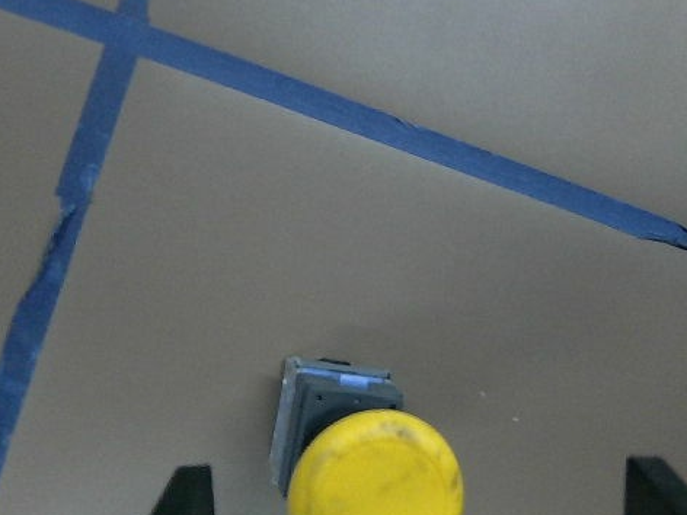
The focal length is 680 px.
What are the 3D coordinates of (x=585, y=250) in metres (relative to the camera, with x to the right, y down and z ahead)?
(0.084, -0.002, 0.234)

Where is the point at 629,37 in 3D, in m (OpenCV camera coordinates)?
(0.101, -0.078, 0.233)

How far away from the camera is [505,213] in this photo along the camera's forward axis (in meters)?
0.227

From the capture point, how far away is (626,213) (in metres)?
0.236

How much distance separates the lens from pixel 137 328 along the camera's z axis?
20.5cm

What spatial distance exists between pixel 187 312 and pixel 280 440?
48 millimetres

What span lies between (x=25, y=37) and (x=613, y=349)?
8.42 inches

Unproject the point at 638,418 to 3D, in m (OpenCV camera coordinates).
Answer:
(0.105, 0.058, 0.241)

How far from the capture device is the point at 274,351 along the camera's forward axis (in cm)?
21.3

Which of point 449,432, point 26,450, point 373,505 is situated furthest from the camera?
point 449,432

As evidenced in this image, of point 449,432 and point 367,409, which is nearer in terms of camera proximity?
point 367,409

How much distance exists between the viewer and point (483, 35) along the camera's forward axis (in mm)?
222

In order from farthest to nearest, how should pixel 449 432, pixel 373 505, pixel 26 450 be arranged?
pixel 449 432, pixel 26 450, pixel 373 505

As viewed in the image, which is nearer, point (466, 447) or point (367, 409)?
point (367, 409)

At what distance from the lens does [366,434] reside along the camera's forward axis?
0.167 meters

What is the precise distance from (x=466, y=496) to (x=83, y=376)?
12.9cm

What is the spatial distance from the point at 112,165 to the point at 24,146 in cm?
2.5

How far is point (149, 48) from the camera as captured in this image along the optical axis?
0.201 metres

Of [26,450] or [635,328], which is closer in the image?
[26,450]

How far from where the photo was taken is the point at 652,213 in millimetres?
238

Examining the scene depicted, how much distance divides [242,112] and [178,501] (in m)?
0.119

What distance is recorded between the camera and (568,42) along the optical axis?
0.749 ft

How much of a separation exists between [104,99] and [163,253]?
48 mm
